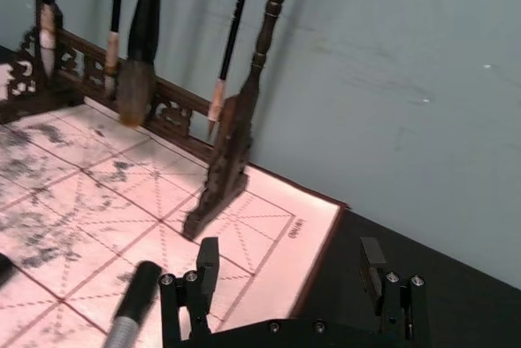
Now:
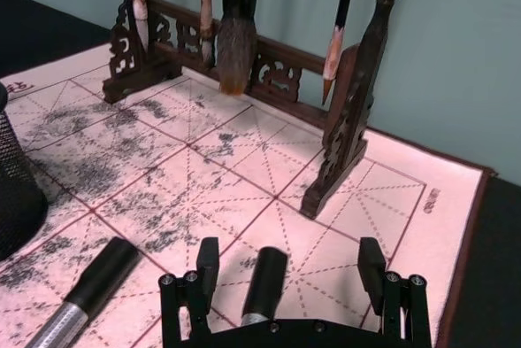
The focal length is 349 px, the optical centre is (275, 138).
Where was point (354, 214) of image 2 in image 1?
[228, 237]
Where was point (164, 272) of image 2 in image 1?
[38, 285]
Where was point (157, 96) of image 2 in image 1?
[55, 122]
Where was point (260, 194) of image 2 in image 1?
[146, 217]
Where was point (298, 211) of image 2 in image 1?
[179, 233]
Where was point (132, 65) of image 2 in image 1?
[32, 90]
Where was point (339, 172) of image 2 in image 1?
[219, 200]
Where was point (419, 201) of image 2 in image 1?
[286, 228]
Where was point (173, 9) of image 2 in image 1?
[82, 43]
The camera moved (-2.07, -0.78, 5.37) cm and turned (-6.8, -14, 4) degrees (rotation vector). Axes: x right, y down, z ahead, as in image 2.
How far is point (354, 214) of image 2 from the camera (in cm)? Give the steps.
In image 1: (228, 237)
Lens distortion: small
Corrected for the turn = (228, 237) rotated by (6.8, 14, -4) degrees = (319, 193)
Shift in x = 319 - 354 = -35 px
Pixels from centre = 319 - 275 = 44 px
Depth = (focal length * move right - pixels from centre * move ahead) / shift = (349 * (-2.07) - 44 * 5.37) / (-35) = (-722.43 - 236.28) / (-35) = -958.71 / (-35) = 27.4 cm
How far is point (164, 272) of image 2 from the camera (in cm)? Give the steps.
In image 1: (38, 285)
Lens distortion: small
Corrected for the turn = (38, 285) rotated by (6.8, 14, -4) degrees = (161, 236)
Shift in y = 236 - 272 = -36 px
Pixels from centre = 236 - 138 = 98 px
Depth = (focal length * move down - pixels from centre * move ahead) / shift = (349 * (-0.78) - 98 * 5.37) / (-36) = (-272.22 - 526.26) / (-36) = -798.48 / (-36) = 22.2 cm
